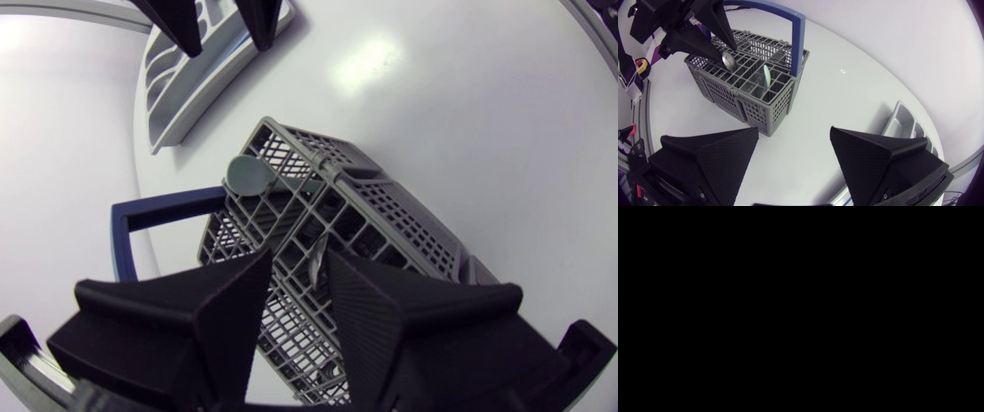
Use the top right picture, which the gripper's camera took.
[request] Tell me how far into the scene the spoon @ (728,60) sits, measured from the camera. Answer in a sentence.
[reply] The image puts the spoon @ (728,60) at a depth of 16.2 centimetres.
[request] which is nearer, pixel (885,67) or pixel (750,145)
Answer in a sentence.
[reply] Measured from the camera, the closer of pixel (885,67) and pixel (750,145) is pixel (750,145).
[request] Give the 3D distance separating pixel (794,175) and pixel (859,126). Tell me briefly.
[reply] The 3D distance between pixel (794,175) and pixel (859,126) comes to 19.6 centimetres.
